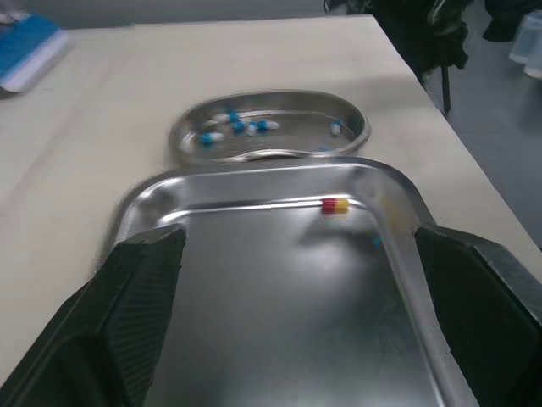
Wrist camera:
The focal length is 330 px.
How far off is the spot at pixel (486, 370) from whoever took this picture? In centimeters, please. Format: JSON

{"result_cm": 6.8}

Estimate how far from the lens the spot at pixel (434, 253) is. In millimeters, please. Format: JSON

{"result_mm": 85}

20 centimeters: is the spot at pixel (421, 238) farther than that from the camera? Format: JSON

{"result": false}

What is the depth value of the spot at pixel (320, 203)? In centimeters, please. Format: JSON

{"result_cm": 25.7}

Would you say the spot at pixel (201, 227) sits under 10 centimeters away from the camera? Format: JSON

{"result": false}

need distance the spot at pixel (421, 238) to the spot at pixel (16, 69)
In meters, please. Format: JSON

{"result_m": 0.506}

